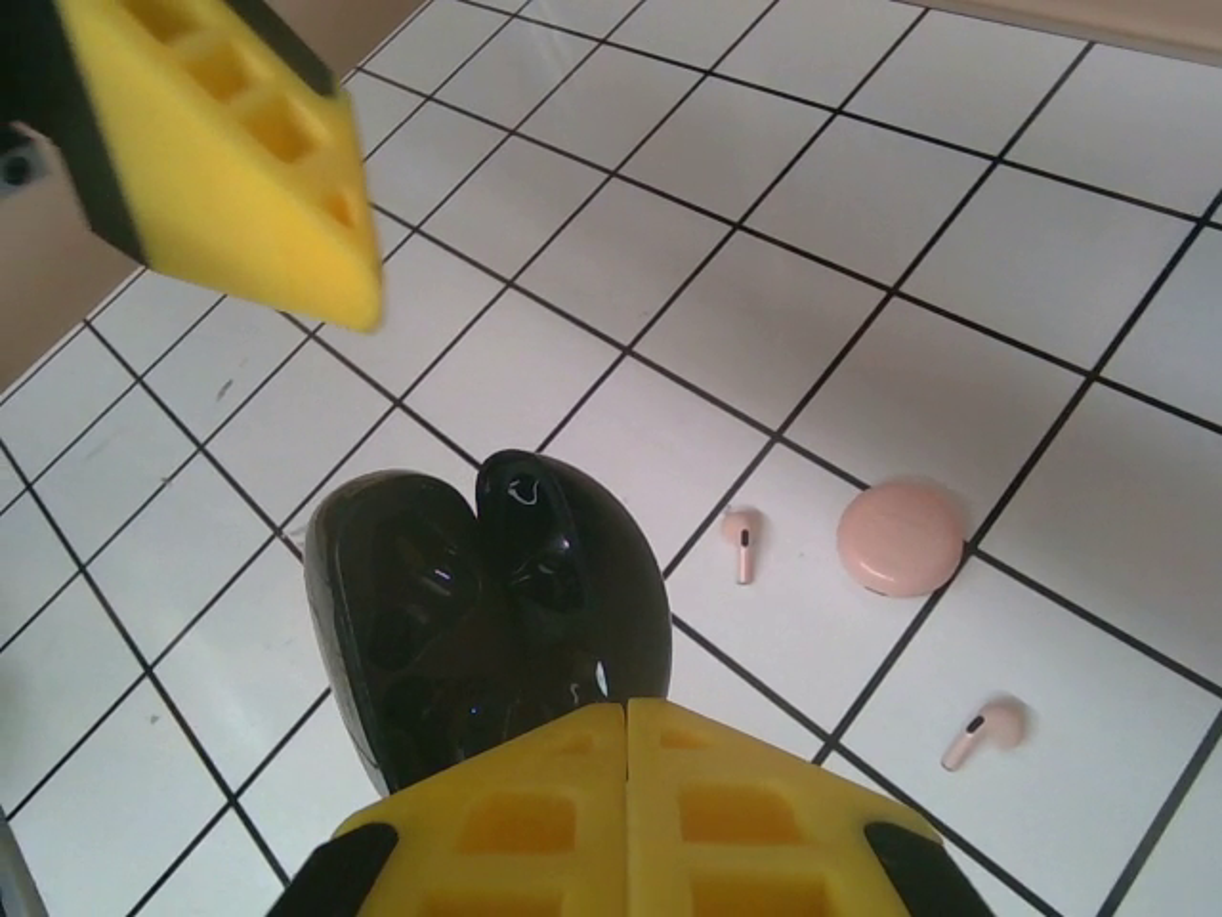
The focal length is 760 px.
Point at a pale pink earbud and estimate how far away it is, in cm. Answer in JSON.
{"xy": [999, 725], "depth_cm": 27.8}
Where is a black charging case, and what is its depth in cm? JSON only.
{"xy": [468, 625], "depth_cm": 10.4}
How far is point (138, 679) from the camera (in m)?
0.411
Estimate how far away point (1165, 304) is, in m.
0.340
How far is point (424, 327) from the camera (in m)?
0.469
